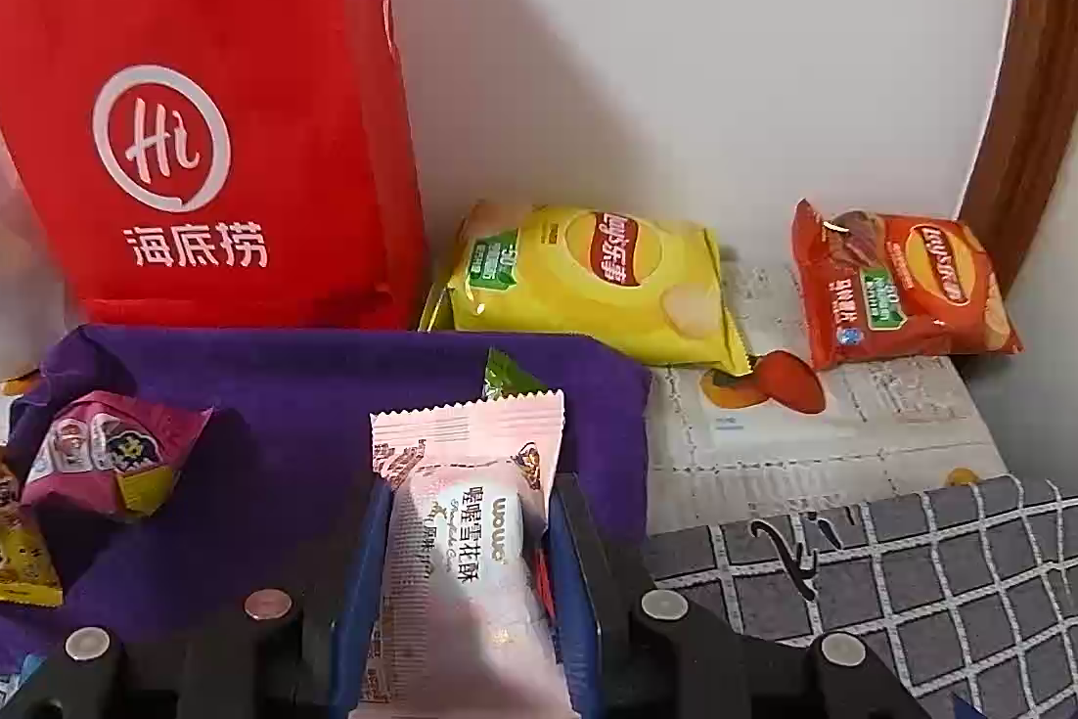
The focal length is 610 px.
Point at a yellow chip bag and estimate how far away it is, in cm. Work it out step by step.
Location: (592, 280)
Edges: (454, 267), (727, 300)
Size in the image = √((727 - 454)² + (300 - 267)²) = 275 px
Real size ≈ 16.4 cm
Distance from the camera = focal length · real size / size in the image = 610 · 16.4 / 275 = 36.4 cm
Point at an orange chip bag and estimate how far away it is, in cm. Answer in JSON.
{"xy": [894, 290], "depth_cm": 32.5}
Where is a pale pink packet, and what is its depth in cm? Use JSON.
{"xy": [470, 554], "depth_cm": 10.5}
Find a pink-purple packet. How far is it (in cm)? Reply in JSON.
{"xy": [112, 456], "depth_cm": 23.8}
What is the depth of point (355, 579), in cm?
8.6
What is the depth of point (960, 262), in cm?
32.5
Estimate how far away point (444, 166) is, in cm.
39.9
